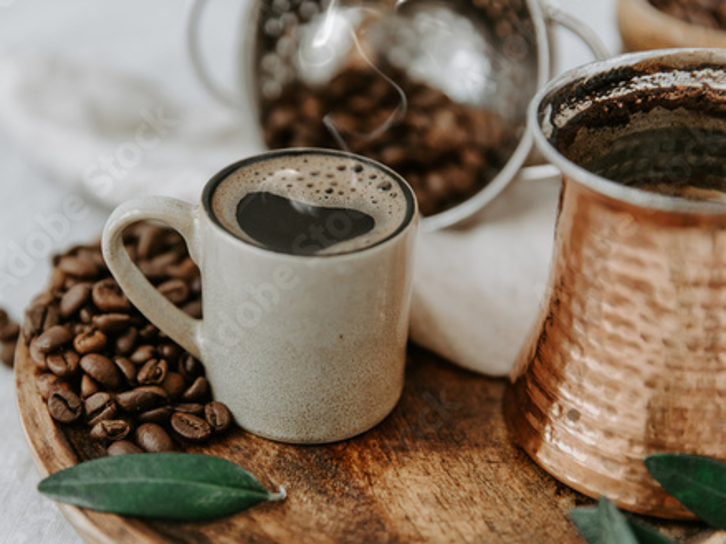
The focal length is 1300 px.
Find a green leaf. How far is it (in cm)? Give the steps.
Position in the image: (159, 486)
Edge pixels: (40, 483), (281, 490)
Span in pixels = √((281 - 40)² + (490 - 483)²) = 241 px
Actual span ≈ 5.5 cm
Distance = focal length × actual span / span in pixels = 1300 × 5.5 / 241 = 29.7 cm
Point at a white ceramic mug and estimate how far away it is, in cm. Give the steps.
Position in the image: (285, 311)
Edge pixels: (116, 209), (401, 387)
Span in pixels = √((401 - 116)² + (387 - 209)²) = 336 px
Actual span ≈ 8.1 cm
Distance = focal length × actual span / span in pixels = 1300 × 8.1 / 336 = 31.3 cm
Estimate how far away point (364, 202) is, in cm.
32.1
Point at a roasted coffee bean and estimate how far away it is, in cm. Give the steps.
Position in the image: (141, 399)
Edge pixels: (116, 400), (167, 396)
Span in pixels = √((167 - 116)² + (400 - 396)²) = 51 px
Actual span ≈ 1.3 cm
Distance = focal length × actual span / span in pixels = 1300 × 1.3 / 51 = 33.1 cm
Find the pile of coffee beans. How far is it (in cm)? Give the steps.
Position in the image: (394, 129)
Edge pixels: (262, 103), (506, 159)
Span in pixels = √((506 - 262)² + (159 - 103)²) = 250 px
Actual span ≈ 8.0 cm
Distance = focal length × actual span / span in pixels = 1300 × 8.0 / 250 = 41.6 cm
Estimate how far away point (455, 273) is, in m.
0.381
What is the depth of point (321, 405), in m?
0.319
